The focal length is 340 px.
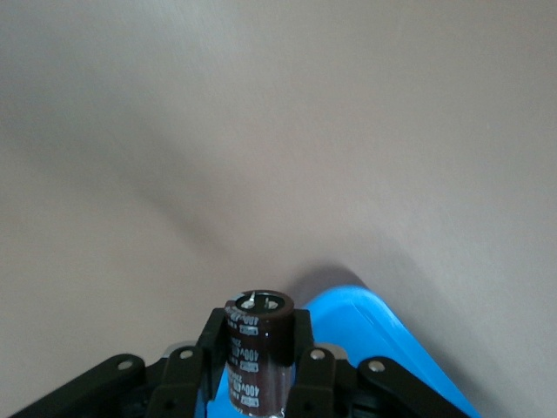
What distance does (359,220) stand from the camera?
0.282 meters

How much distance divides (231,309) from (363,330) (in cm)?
19.3

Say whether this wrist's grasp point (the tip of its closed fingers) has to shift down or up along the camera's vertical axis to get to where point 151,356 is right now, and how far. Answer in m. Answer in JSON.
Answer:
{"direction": "down", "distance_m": 0.070}

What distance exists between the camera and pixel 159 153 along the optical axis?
274mm

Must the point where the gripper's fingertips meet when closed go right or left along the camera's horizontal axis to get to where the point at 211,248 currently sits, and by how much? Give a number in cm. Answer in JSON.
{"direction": "left", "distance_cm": 5.0}

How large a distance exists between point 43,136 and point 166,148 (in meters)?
0.101

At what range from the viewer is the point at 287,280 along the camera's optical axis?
29.3 cm

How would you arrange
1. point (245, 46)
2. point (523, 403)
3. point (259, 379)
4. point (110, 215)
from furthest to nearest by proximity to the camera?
1. point (523, 403)
2. point (110, 215)
3. point (245, 46)
4. point (259, 379)

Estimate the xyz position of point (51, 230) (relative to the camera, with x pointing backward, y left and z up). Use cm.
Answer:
(-28.6, 19.6, -1.5)

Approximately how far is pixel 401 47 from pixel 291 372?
0.799 feet

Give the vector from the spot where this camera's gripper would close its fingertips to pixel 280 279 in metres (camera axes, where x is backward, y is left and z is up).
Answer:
(-0.128, -0.010, 0.005)

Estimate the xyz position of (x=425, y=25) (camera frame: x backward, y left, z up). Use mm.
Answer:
(-255, -110, 143)

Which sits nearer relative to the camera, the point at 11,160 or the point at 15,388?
the point at 11,160

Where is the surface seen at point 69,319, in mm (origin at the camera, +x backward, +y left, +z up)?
(-301, 191, -96)

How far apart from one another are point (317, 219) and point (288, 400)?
0.202 m

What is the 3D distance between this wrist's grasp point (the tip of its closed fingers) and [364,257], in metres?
0.150

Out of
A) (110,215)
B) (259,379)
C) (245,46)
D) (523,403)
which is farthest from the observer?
(523,403)

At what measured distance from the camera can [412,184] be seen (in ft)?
0.907

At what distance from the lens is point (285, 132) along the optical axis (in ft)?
0.886

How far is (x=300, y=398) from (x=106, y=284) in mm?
261

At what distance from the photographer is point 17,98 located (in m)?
0.267

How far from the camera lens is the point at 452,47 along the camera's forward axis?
258 mm

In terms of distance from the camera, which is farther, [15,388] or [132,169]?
[15,388]

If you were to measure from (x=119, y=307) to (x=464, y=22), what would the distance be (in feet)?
1.205

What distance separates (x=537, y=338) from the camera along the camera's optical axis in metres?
0.299

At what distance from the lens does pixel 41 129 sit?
271 millimetres

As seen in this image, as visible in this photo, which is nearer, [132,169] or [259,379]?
[259,379]
